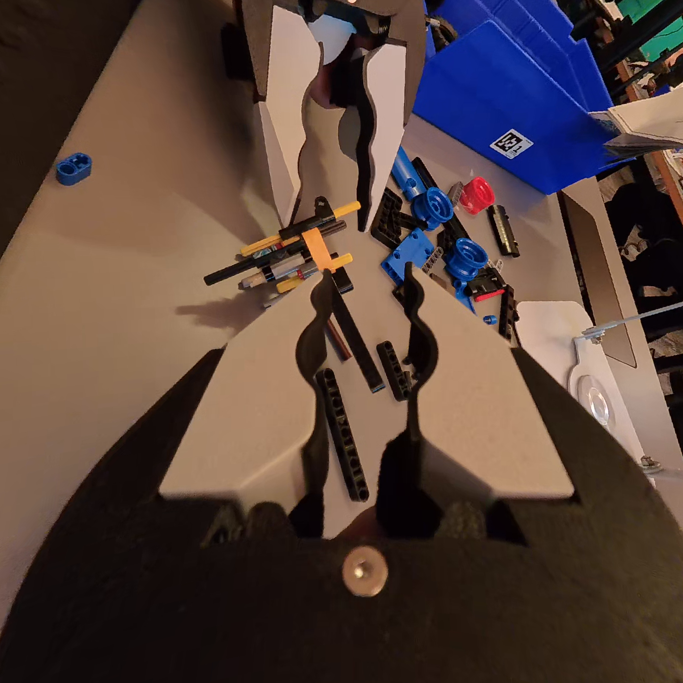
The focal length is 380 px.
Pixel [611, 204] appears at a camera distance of 198 cm.
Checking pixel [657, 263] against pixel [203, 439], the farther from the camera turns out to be pixel [657, 263].
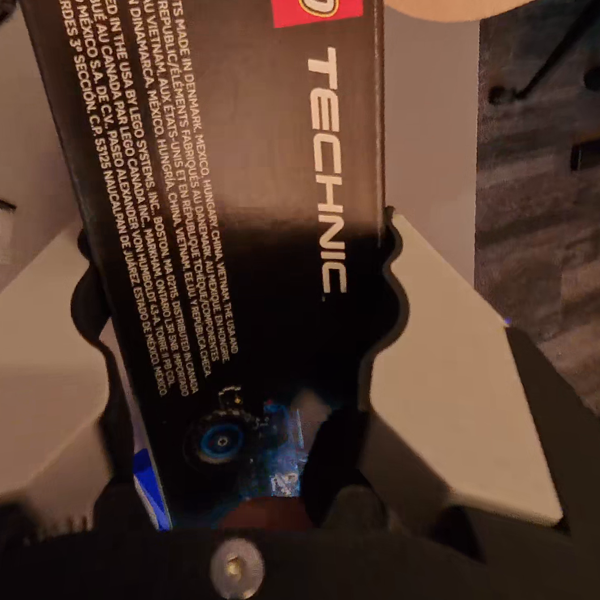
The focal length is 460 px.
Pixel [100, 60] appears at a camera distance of 8 cm.
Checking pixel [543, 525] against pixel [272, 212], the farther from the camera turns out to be pixel [272, 212].
